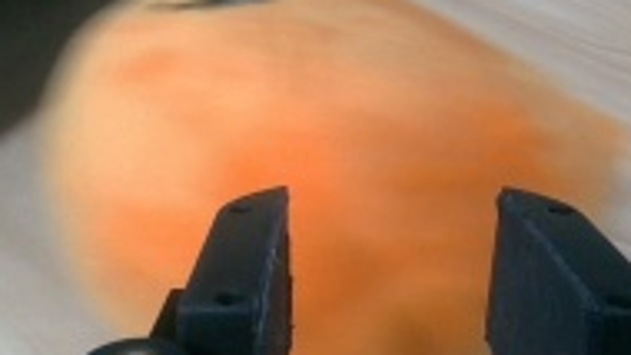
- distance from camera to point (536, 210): 0.100 meters
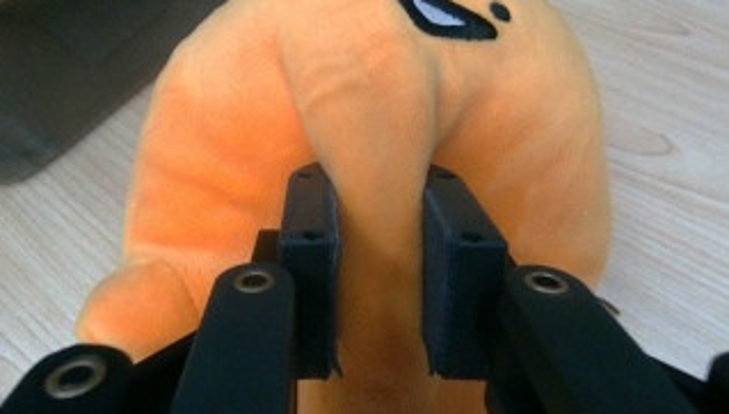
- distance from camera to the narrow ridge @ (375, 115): 0.098 meters
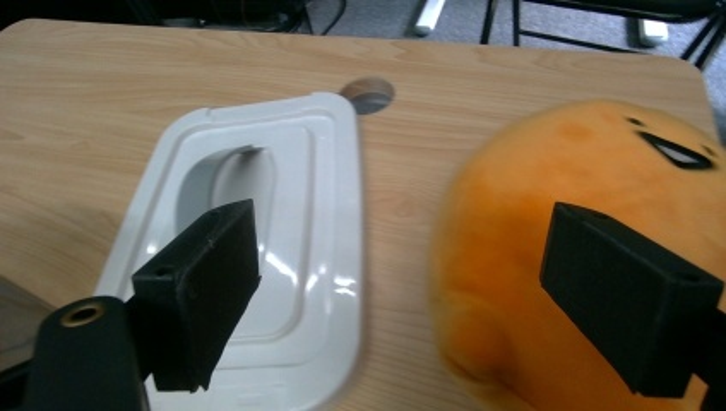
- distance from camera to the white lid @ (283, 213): 0.250 meters
